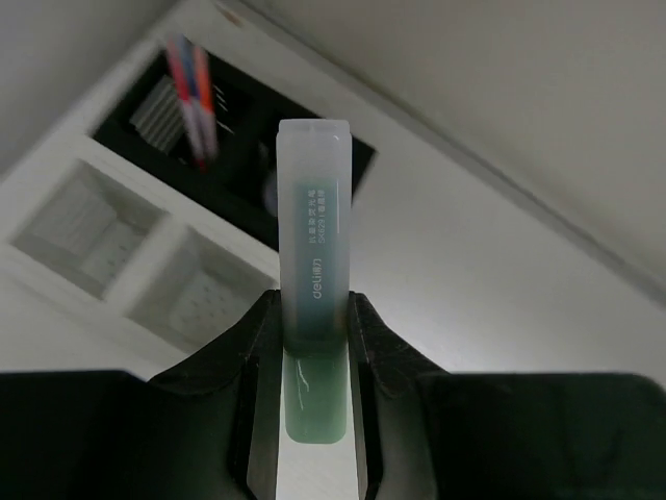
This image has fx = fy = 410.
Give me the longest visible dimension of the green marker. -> 11.4 cm.
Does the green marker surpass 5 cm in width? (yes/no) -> no
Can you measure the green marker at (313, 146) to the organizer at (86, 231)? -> I'd say 29.7 cm.
